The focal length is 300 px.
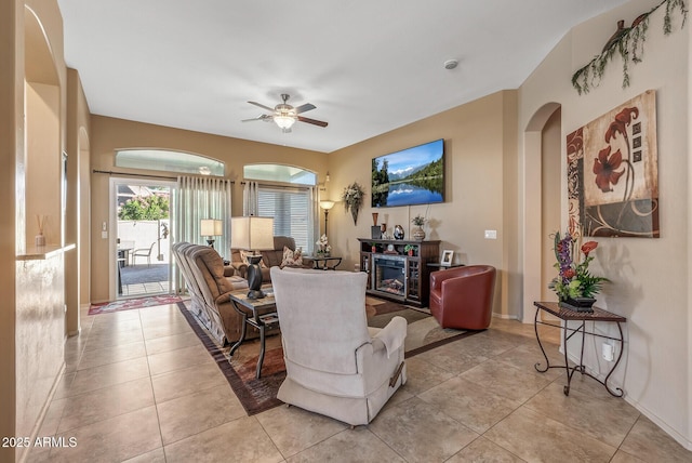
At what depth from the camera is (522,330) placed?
12.4 feet

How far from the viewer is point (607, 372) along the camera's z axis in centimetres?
249

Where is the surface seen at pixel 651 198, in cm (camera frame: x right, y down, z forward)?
(207, -22, 206)

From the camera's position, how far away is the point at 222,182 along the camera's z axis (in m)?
6.18

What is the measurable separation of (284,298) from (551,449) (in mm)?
1826

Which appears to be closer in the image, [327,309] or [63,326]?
[327,309]

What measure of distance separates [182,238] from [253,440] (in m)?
4.76

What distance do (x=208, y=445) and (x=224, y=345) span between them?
1.59 metres

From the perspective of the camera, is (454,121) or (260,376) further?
(454,121)

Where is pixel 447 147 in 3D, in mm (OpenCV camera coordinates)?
(1643, -1362, 4941)

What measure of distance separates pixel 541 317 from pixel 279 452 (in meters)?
3.90

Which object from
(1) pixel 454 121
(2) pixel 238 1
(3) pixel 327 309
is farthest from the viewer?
(1) pixel 454 121

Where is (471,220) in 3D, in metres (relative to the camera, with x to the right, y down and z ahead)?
(1.90, -0.17, 4.59)

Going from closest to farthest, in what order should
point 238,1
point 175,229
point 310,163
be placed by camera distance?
point 238,1
point 175,229
point 310,163

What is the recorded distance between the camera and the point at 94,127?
16.7ft

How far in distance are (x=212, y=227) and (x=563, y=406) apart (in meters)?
5.47

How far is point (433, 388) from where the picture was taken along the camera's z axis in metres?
2.44

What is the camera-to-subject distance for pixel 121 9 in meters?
2.64

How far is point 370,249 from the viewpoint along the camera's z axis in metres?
6.01

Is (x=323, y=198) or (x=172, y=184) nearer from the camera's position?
(x=172, y=184)

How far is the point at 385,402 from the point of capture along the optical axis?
86.4 inches

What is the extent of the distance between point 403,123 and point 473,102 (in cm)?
135

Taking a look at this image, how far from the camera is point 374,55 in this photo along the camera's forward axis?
3.37 metres
